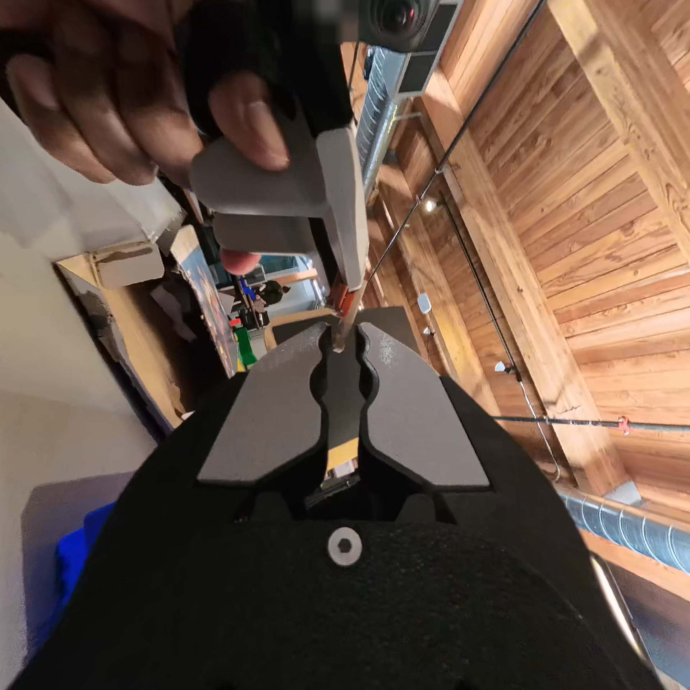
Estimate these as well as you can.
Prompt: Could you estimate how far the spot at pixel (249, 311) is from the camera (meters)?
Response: About 4.874 meters from the camera.

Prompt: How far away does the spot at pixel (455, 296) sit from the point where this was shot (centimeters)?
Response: I'd estimate 389.8 centimeters.

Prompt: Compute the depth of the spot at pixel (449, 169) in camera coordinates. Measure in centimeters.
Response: Maybe 279.7 centimeters.

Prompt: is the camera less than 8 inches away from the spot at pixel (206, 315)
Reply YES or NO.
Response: NO

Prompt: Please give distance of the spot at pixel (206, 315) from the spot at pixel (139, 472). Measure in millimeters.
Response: My estimate is 384 millimeters.

